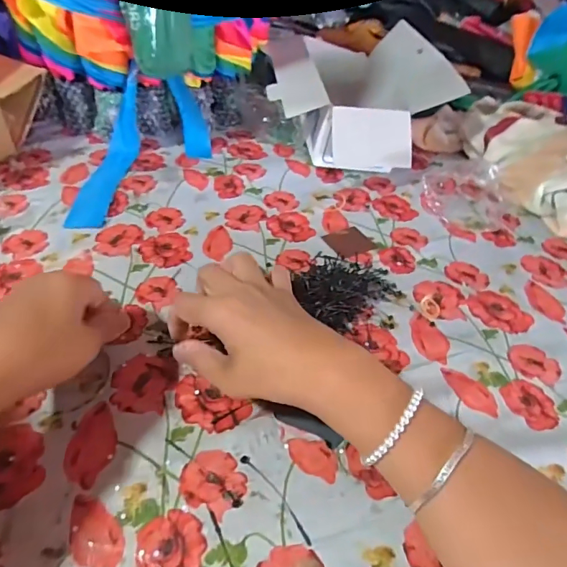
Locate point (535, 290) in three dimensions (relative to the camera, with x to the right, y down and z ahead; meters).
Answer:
(0.241, 0.007, 0.414)

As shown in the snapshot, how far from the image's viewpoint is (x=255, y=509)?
0.254 meters

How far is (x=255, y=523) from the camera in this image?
0.249 metres

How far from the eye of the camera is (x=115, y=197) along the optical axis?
1.541ft

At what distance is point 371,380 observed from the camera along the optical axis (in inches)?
9.62

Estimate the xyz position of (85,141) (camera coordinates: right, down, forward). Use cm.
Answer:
(-26.2, -18.8, 57.2)

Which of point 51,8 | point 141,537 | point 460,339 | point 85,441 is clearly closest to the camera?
point 141,537

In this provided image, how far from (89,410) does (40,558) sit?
0.286ft

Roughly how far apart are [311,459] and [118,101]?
47.2cm

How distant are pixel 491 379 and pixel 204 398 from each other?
21.9 centimetres

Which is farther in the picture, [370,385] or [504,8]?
[504,8]

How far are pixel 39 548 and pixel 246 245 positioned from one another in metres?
0.288

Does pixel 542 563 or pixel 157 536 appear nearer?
pixel 542 563

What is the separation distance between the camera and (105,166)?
1.720ft

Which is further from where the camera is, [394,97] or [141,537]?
[394,97]

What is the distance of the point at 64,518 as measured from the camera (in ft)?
0.798

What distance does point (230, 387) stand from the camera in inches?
10.33

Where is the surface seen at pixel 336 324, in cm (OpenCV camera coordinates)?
(4.4, 3.4, 35.9)

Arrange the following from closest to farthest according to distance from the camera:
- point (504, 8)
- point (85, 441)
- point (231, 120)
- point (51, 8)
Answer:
point (85, 441) → point (51, 8) → point (231, 120) → point (504, 8)

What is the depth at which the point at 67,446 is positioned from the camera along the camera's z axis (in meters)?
0.275

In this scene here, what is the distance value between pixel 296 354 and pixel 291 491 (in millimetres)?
86

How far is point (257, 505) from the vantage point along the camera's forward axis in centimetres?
25.6

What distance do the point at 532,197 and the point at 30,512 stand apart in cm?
55.5
